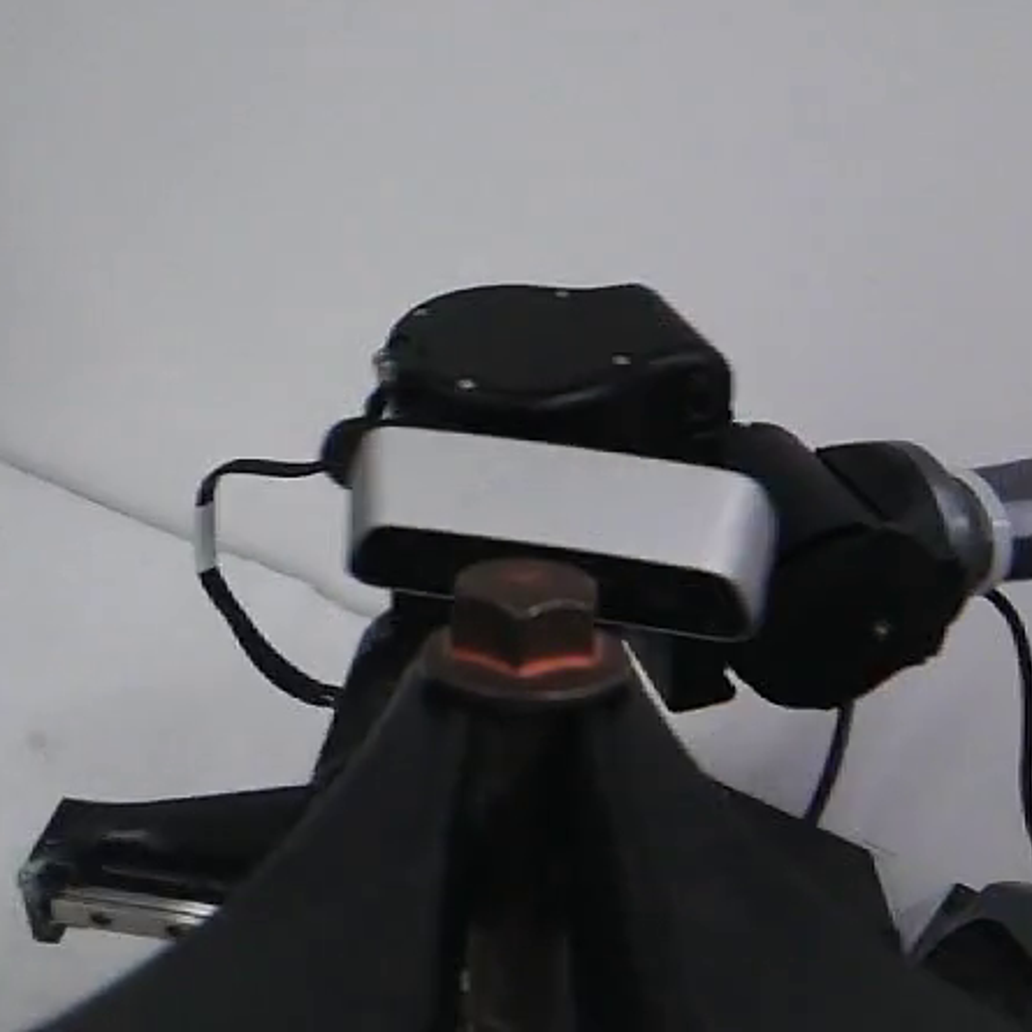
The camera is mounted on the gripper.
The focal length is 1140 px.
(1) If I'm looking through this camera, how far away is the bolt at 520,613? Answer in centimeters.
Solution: 10.0 cm.
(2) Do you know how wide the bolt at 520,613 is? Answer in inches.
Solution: 0.5 in.
